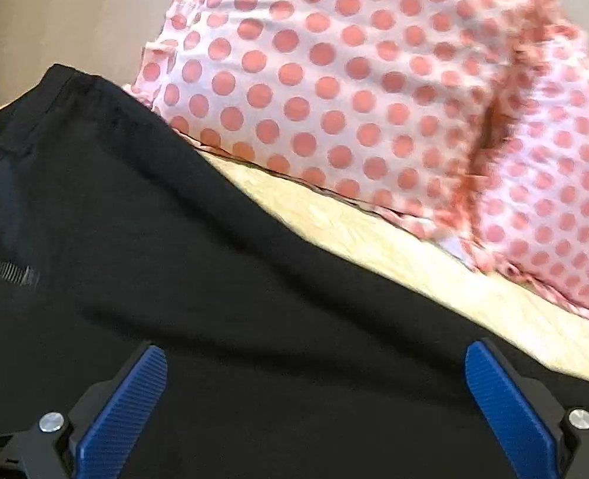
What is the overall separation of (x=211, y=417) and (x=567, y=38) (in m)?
0.72

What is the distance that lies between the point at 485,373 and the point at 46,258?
0.789ft

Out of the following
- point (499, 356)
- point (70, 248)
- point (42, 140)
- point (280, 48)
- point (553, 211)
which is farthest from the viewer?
point (553, 211)

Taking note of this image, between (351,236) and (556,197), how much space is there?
0.33 metres

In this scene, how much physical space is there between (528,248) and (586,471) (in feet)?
1.69

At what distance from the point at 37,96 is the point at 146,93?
160 mm

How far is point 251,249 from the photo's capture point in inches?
10.45

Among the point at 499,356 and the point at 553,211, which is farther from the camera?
the point at 553,211

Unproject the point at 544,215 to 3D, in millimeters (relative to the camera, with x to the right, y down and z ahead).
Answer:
(370, -38, 445)

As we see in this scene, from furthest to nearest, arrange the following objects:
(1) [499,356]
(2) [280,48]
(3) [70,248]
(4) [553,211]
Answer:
1. (4) [553,211]
2. (2) [280,48]
3. (3) [70,248]
4. (1) [499,356]

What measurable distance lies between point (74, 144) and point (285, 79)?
0.25m

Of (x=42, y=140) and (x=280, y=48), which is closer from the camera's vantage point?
(x=42, y=140)

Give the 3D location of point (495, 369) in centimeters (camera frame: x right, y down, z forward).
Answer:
(5.6, 3.7, 8.6)

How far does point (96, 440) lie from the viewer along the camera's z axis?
0.213ft

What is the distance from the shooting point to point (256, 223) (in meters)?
0.28

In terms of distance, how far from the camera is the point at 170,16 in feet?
1.48

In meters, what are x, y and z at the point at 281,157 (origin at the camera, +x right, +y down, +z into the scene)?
(-0.016, -0.100, 0.436)

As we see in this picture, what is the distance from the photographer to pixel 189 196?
29.1cm

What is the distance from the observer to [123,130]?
347 millimetres

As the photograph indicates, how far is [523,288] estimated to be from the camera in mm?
458

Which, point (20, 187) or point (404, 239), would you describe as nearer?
point (20, 187)

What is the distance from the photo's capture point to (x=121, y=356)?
6.60 inches

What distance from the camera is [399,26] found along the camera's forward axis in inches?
15.19
